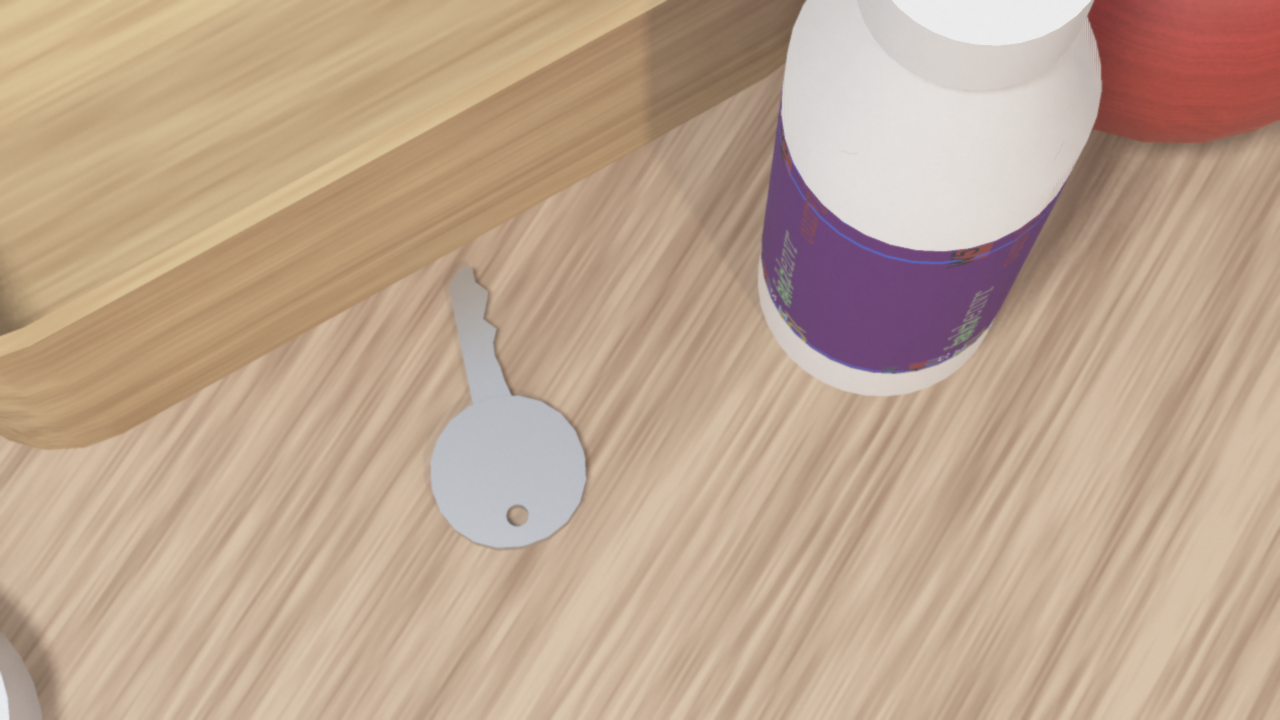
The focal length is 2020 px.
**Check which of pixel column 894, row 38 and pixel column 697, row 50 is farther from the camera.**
Pixel column 697, row 50.

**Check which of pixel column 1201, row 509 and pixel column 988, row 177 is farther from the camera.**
Pixel column 1201, row 509.

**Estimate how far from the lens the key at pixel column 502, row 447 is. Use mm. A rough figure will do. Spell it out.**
Three hundred sixty millimetres.

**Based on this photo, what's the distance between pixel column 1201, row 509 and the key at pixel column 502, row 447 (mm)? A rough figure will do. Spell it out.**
One hundred twenty-five millimetres.

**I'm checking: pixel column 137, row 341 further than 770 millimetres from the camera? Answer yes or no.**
No.

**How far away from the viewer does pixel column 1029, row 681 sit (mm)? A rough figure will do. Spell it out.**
Three hundred fifty millimetres.

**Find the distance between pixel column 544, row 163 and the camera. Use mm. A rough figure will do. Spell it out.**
Three hundred sixty millimetres.

